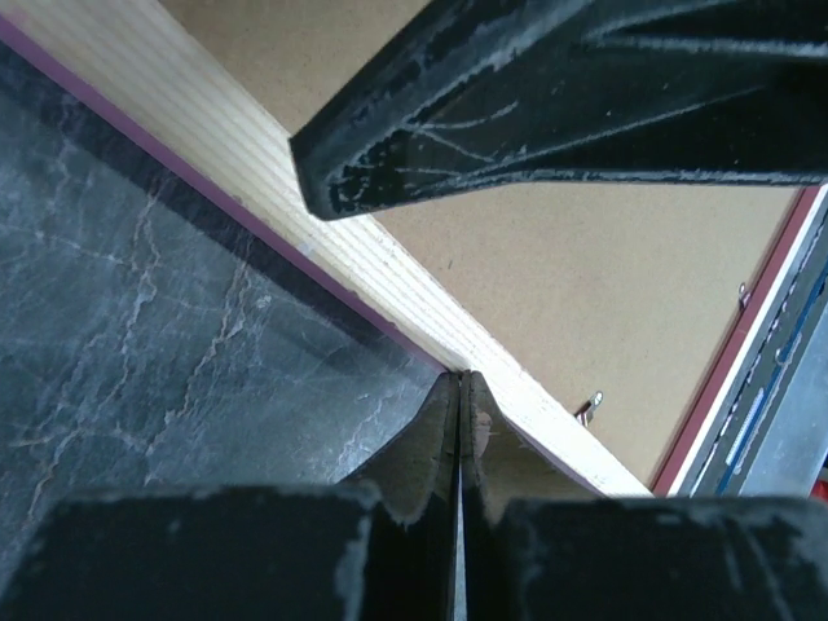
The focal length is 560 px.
Measured from the fingertips, the hardboard near (595,271) is 7.7 cm away.
